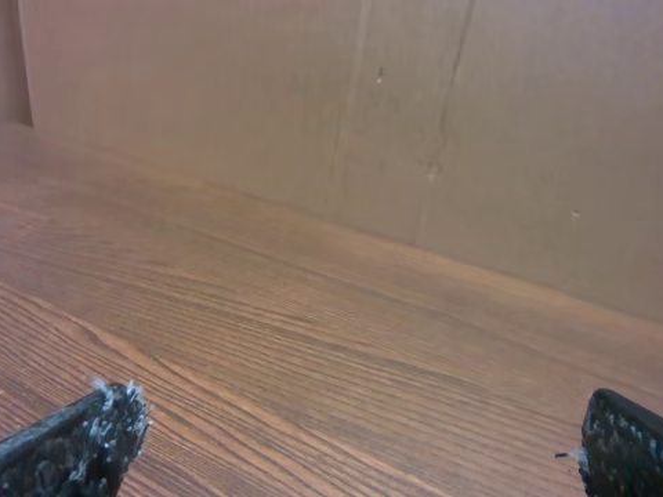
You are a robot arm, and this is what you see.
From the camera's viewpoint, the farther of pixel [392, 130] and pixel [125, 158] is pixel [125, 158].
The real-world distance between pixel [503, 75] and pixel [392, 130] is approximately 15.9cm.
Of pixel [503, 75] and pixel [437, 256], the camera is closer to pixel [503, 75].
